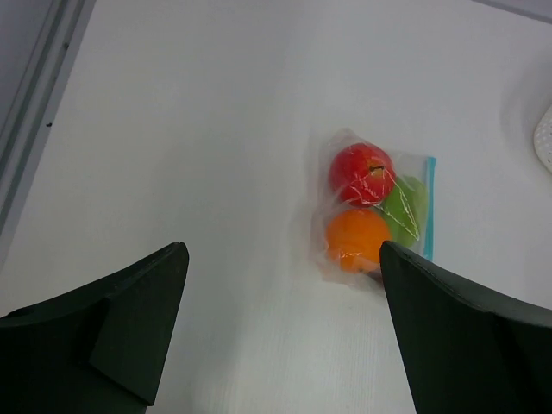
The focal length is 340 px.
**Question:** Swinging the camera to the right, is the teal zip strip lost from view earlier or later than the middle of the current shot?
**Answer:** later

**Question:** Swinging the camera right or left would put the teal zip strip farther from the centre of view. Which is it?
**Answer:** left

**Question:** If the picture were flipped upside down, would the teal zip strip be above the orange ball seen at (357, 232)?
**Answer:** no

